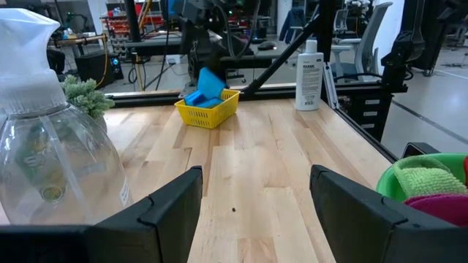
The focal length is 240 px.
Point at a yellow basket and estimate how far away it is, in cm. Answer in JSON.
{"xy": [207, 117], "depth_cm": 56.3}
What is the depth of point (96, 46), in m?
5.163
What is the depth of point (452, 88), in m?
3.726
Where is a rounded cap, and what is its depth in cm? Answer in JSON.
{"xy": [311, 46], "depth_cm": 60.7}
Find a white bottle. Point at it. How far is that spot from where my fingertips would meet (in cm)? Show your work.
Where the fingertips would meet: pixel (258, 174), depth ≈ 11.0 cm
White bottle: pixel (309, 77), depth ≈ 62.7 cm
Forward = object depth − fingertip depth = 62.7 − 11.0 = 51.7 cm
Right of the fingertips ≈ 18.5 cm
Down from the fingertips ≈ -16.9 cm
Straight-line distance = √(forward² + right² + down²) = √(51.7² + 18.5² + (-16.9)²) = 57.5 cm
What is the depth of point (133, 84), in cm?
478.6
